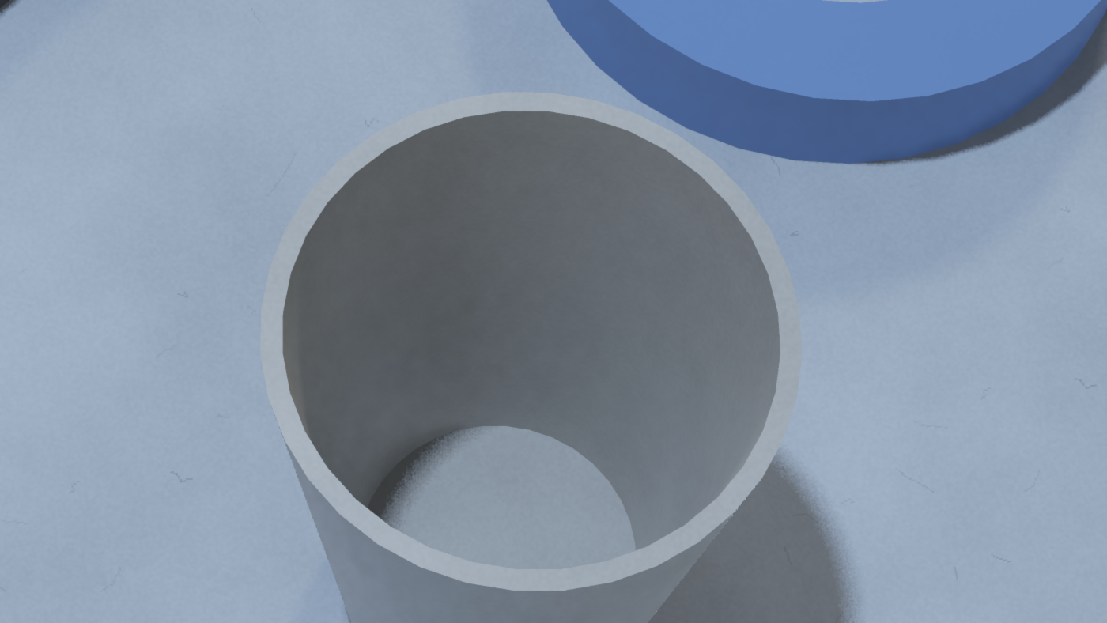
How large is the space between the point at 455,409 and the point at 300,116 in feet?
0.22

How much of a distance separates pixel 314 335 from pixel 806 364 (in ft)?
0.38

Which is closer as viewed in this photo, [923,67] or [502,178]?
[502,178]

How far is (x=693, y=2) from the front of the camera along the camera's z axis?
52.7cm

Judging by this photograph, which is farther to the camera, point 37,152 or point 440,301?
point 37,152

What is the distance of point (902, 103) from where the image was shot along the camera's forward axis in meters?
0.52

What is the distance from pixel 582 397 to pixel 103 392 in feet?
0.27

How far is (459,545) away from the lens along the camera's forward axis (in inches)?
19.91

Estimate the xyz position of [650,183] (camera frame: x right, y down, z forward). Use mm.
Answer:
(14, -18, 441)

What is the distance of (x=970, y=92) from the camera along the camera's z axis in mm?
527

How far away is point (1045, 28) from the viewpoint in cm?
53.0

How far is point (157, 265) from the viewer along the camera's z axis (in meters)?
0.53

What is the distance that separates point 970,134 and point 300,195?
12.0cm

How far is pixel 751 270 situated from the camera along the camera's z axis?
1.414ft

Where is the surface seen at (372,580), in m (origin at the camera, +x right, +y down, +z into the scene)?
(-0.026, 0.038, 0.433)

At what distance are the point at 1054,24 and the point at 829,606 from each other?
109mm

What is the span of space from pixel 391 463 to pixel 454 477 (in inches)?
0.42

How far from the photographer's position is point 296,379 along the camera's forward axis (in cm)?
43.0

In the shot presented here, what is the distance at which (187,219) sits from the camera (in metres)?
0.53

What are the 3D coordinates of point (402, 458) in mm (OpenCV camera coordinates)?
(-25, 24, 511)
